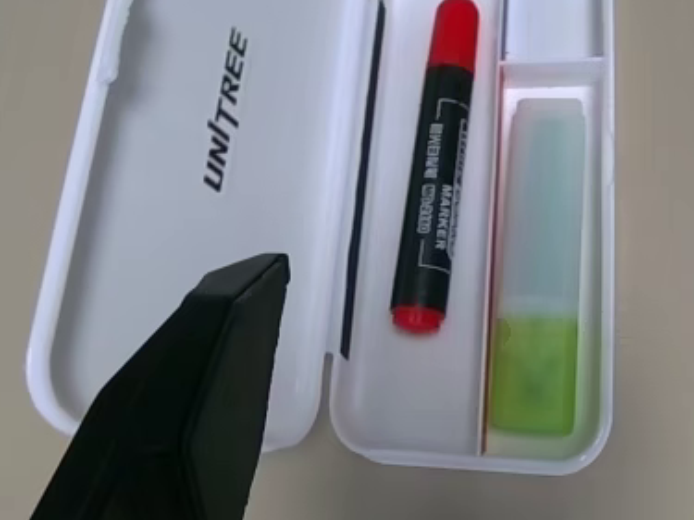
What distance is there between pixel (141, 365) and pixel (502, 198), in centimetres? Number only.
17.3
Tell which is farther away: pixel (448, 82) or pixel (141, 365).
pixel (448, 82)
How far away from the viewer does pixel (128, 23) sit, in centimetres? Number only.
21.0
Checking: how far is pixel (502, 198) from my camera right now, in centimetres? Number only.
24.4
From where this photo was taken, how far away is pixel (250, 117), in centimetres? Number only.
23.7
